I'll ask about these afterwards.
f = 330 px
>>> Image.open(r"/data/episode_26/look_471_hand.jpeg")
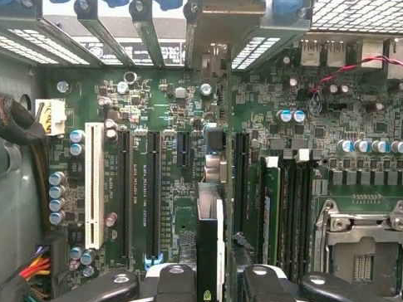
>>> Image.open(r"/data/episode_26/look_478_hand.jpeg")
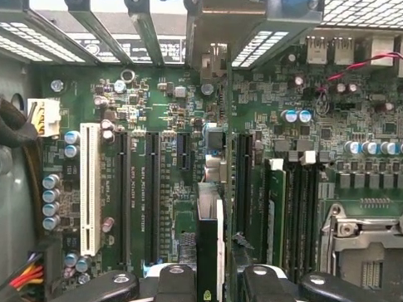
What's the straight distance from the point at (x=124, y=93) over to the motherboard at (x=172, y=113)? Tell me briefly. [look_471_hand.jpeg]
Around 3.6 centimetres, point to point.
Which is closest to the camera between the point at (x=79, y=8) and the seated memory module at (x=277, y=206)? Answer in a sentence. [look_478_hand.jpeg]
It's the point at (x=79, y=8).
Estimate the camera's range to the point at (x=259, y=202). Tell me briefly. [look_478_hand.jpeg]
22.7 centimetres.
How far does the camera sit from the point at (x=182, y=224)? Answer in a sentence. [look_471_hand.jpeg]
I'd say 23.8 centimetres.
